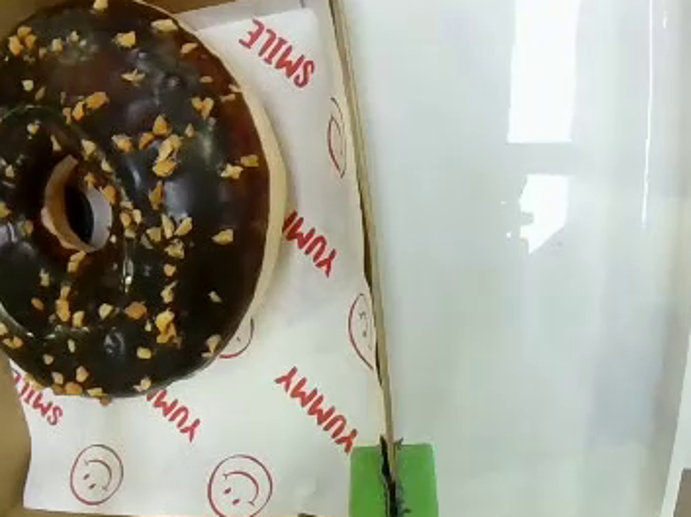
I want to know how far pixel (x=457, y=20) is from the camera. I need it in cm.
The distance from the camera to pixel (x=457, y=20) is 15.6 centimetres.
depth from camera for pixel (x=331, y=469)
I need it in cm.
Relative to the camera, pixel (x=331, y=469) sits at a depth of 17.7 centimetres.
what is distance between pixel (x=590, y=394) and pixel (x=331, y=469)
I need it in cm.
Between pixel (x=590, y=394) and pixel (x=331, y=469), the distance is 6.8 centimetres.
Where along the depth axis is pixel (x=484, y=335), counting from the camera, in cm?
The depth of pixel (x=484, y=335) is 16.5 centimetres.
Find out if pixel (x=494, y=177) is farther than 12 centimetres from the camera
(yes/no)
Yes
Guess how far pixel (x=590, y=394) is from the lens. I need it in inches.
The distance between the lens and pixel (x=590, y=394) is 6.4 inches.
